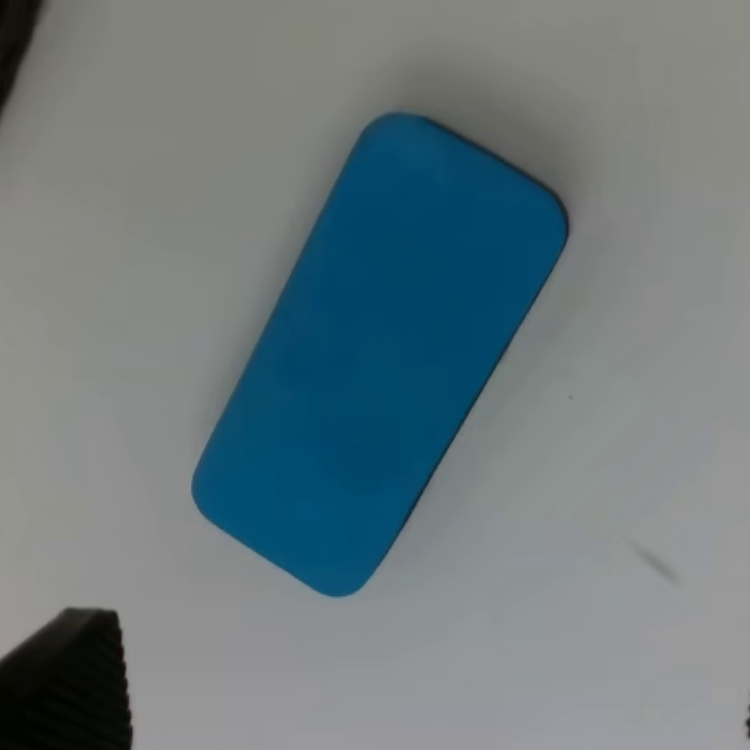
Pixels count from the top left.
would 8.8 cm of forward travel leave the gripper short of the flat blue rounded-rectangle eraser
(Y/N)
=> Y
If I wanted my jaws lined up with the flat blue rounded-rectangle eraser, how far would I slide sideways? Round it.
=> left: 1 cm
